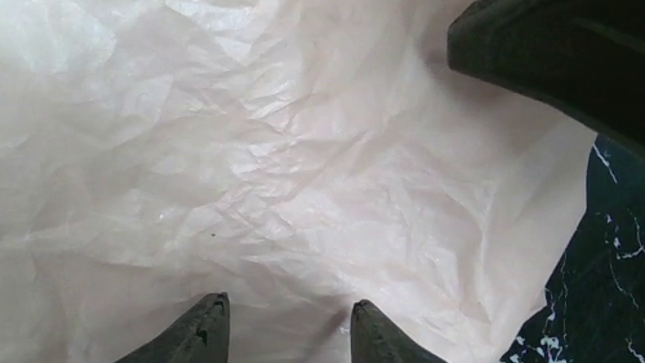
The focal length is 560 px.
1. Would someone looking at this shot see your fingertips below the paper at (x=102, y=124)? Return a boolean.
true
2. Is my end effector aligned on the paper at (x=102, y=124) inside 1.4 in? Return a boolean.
false
